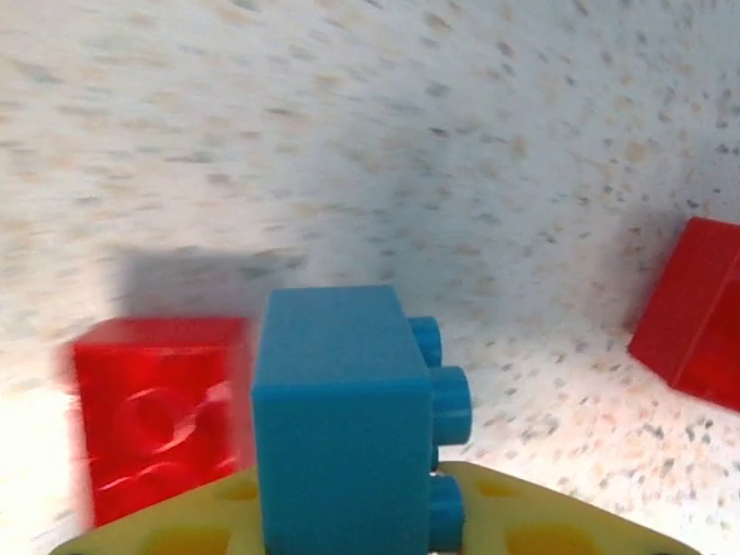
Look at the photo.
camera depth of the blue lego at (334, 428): 6.2 centimetres
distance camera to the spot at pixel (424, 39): 11.6 centimetres
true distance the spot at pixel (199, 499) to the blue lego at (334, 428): 2.7 centimetres
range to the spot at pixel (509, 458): 13.5 centimetres
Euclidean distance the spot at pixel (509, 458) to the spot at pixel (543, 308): 3.7 centimetres
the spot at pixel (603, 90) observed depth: 11.8 centimetres
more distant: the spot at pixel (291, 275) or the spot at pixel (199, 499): the spot at pixel (291, 275)
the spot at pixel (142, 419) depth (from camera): 11.2 centimetres
